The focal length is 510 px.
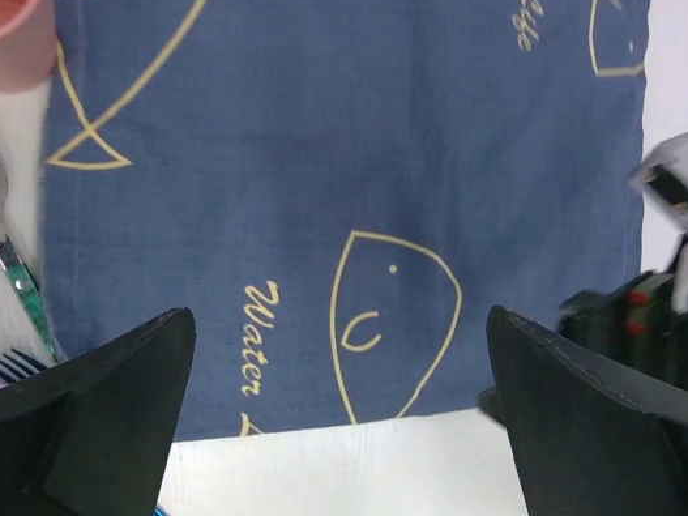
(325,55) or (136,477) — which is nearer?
(136,477)

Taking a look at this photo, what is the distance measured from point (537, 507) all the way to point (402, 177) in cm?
33.0

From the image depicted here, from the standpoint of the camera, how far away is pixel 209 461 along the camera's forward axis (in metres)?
0.376

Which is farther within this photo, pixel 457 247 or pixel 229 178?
pixel 457 247

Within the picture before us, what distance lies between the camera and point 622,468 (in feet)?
0.258

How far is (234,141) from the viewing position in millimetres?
371

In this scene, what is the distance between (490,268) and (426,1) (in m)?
0.233

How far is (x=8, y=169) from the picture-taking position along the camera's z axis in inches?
12.62

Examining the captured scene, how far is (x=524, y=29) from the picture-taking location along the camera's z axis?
46.0cm

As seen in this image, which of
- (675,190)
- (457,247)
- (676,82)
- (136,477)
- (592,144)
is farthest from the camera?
(676,82)

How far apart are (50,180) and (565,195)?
432 mm

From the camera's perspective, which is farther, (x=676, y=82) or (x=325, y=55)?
(x=676, y=82)

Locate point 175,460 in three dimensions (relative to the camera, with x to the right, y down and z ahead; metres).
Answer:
(-0.122, 0.147, 0.367)

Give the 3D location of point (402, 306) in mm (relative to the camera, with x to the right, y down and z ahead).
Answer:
(49, 40, 426)

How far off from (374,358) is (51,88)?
0.997 ft

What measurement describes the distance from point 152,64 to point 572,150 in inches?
14.85

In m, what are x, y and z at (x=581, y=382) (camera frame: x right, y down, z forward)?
(0.042, 0.022, 0.091)

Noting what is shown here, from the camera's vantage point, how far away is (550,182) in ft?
1.564

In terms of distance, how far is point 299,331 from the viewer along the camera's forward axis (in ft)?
1.296

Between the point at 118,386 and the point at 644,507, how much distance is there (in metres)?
0.092

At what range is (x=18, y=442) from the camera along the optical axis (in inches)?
2.74

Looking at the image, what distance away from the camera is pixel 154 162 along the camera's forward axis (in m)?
0.351

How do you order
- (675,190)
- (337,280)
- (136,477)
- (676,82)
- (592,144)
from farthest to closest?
(676,82) → (592,144) → (337,280) → (675,190) → (136,477)
